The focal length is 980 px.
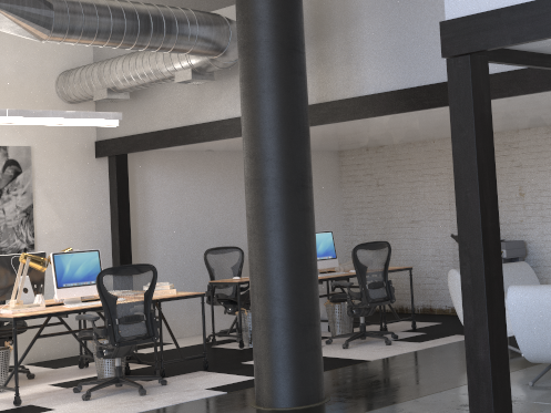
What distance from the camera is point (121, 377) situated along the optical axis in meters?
8.67

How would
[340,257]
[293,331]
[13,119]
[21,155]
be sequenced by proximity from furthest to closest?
[340,257] > [21,155] > [13,119] > [293,331]

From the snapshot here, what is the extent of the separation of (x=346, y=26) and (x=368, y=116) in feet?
2.78

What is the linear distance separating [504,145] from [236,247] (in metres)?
3.51

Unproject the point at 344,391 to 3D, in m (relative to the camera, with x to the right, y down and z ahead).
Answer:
(0.55, 1.46, 7.89)

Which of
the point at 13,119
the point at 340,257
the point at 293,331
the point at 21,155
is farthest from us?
the point at 340,257

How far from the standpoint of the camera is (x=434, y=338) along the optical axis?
1055 centimetres

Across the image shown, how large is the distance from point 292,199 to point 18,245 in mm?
4470

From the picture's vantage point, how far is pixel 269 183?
7.42m

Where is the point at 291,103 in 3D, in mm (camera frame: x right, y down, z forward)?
(118, -782, 7446)

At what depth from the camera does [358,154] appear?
13.8 m

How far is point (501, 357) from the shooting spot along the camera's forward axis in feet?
16.4

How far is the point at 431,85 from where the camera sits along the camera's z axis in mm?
7694

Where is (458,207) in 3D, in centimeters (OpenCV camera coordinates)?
(95, 1, 504)

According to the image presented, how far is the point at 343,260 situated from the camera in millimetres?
14055

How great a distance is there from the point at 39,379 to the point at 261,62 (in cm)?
415

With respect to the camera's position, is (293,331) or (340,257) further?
(340,257)

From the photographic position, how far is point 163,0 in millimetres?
12222

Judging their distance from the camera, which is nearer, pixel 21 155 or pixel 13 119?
pixel 13 119

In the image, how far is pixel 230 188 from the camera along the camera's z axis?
1279 centimetres

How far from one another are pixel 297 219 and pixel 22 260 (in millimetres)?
2680

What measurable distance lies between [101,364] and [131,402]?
1.37 meters

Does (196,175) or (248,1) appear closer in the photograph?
(248,1)
